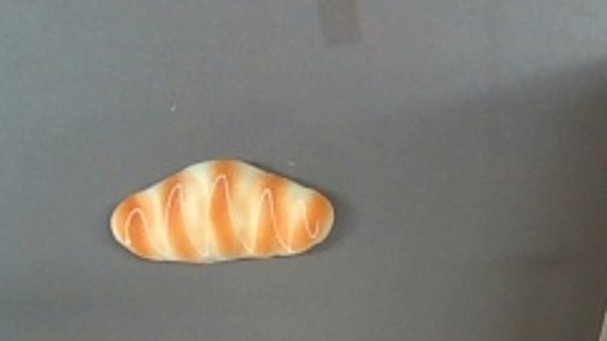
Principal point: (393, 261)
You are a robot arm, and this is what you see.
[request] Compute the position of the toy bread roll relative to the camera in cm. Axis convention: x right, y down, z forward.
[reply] (-11.0, -3.1, 59.0)
